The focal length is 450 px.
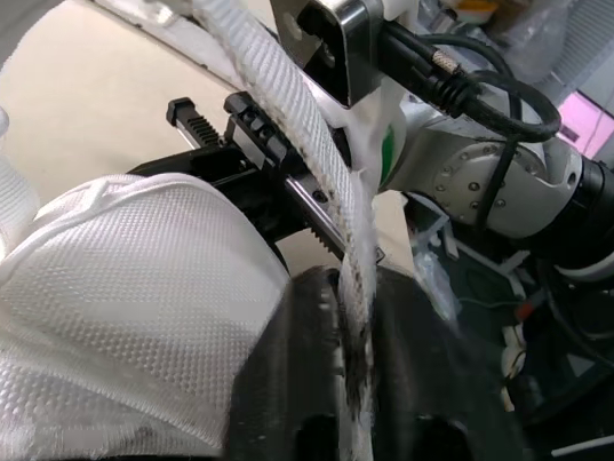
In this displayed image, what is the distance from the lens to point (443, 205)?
0.24 metres

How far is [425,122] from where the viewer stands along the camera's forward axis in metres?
0.21

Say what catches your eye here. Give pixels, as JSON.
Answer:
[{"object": "white woven strap", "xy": [281, 100]}]

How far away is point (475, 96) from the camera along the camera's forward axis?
0.13 meters

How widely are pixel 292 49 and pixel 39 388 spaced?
12.8 cm

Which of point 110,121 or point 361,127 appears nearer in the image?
point 361,127

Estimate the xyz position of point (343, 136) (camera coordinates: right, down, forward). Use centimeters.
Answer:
(1.3, -3.4, 16.7)

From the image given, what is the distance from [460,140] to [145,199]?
0.496 feet

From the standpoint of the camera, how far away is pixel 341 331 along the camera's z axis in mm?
68

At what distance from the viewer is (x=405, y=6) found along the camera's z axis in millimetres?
129

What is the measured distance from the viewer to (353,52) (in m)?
0.13

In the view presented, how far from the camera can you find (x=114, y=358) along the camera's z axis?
7.8cm

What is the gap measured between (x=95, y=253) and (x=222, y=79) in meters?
0.27

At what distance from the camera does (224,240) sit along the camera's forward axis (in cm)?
12.8

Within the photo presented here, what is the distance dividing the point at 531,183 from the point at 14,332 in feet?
0.71

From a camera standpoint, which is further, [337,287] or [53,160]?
[53,160]

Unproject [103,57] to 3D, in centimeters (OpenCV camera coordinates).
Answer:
(-13.0, -11.0, 28.7)

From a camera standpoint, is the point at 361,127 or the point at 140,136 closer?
the point at 361,127
